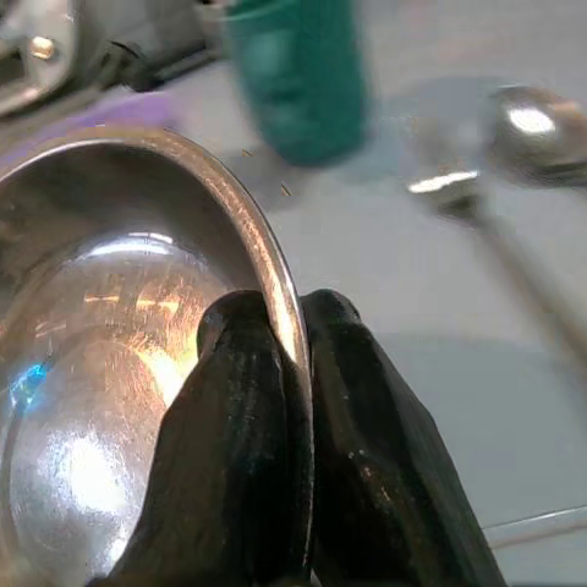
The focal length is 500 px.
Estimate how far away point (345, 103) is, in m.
0.25
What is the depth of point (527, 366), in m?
0.15
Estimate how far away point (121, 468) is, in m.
0.13
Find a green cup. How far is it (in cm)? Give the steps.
Pixel: (296, 73)
Endpoints: (243, 90), (360, 65)
Apparent size = √((360 − 243)² + (90 − 65)²) = 120 px
Real size ≈ 6.0 cm
Distance = focal length × real size / apparent size = 500 × 6.0 / 120 = 25.0 cm
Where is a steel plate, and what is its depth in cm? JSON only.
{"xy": [82, 404], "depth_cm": 14.8}
